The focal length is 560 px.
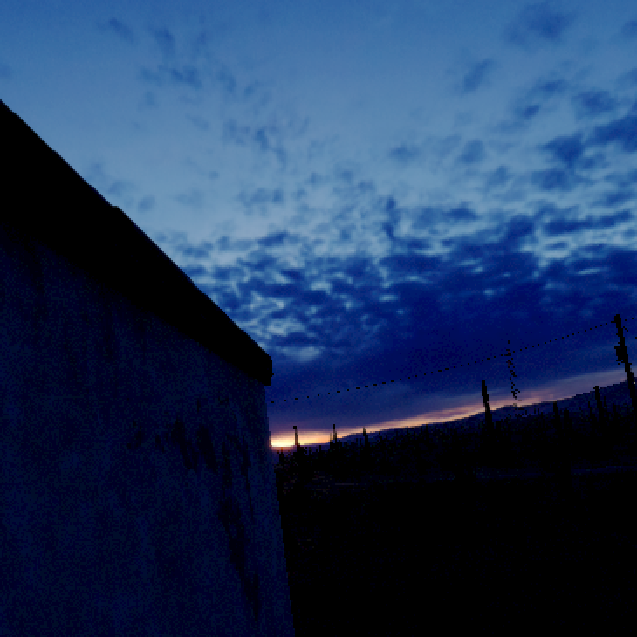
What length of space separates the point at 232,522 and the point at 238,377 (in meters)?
1.16

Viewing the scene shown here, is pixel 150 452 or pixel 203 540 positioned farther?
pixel 203 540

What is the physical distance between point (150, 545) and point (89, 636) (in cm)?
54

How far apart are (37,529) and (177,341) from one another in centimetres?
151

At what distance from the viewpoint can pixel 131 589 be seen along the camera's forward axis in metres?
1.85

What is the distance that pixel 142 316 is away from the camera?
2467 millimetres

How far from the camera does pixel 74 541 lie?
1576 millimetres

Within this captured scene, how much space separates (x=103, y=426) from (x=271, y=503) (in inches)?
113

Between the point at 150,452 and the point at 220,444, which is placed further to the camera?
the point at 220,444

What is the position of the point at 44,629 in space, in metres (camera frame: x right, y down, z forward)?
(-0.72, 0.82, 1.35)

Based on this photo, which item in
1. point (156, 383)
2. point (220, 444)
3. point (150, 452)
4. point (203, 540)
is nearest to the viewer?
point (150, 452)

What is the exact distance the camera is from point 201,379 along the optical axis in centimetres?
317

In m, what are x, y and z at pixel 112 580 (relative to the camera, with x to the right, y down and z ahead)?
(-0.69, 0.88, 1.74)

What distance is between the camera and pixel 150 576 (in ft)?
6.63

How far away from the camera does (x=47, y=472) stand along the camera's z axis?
153 centimetres

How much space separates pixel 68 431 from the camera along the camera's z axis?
1.68 m

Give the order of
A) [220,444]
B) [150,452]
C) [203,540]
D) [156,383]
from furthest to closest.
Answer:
[220,444]
[203,540]
[156,383]
[150,452]

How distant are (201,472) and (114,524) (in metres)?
1.03

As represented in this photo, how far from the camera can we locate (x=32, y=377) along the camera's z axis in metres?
1.56

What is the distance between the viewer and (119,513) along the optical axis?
188 centimetres

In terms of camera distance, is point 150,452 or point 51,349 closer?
point 51,349

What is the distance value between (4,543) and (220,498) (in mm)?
1898

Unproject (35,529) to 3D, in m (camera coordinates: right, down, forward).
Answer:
(-0.76, 0.57, 1.42)
